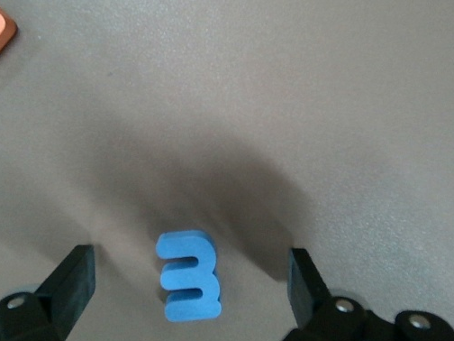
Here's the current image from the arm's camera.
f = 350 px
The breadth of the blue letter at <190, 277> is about 2 cm.
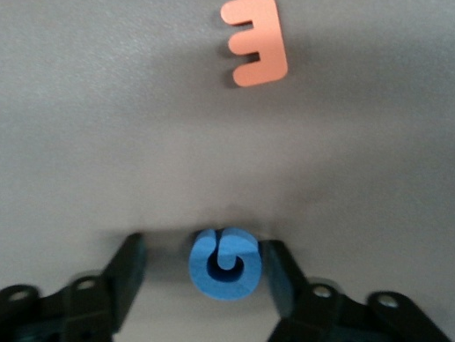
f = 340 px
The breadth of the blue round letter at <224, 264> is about 3 cm.
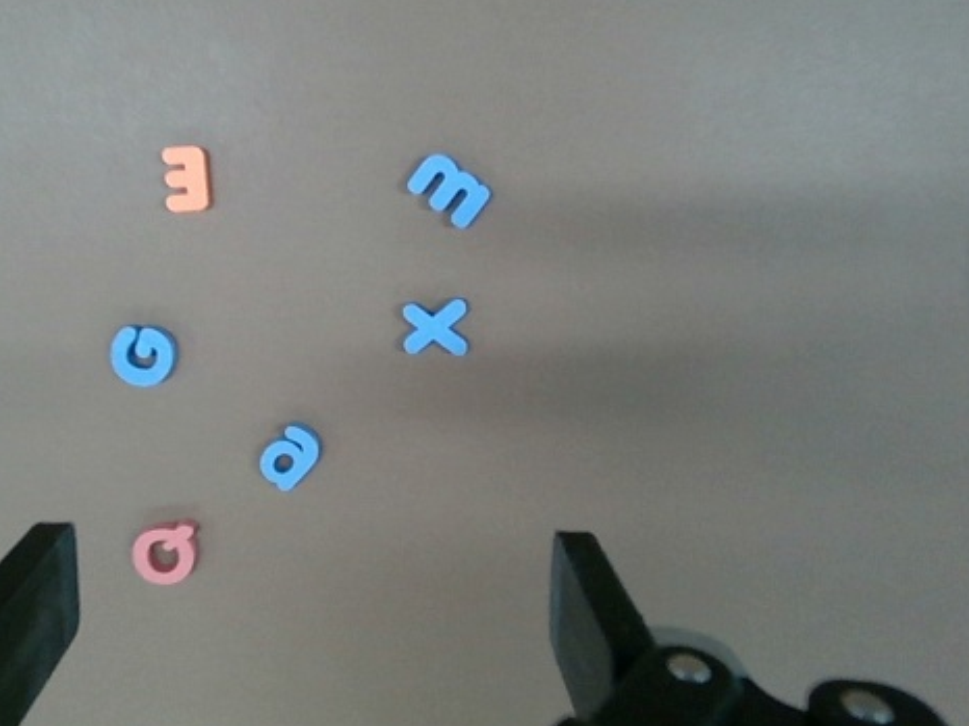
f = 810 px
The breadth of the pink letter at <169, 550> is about 3 cm.
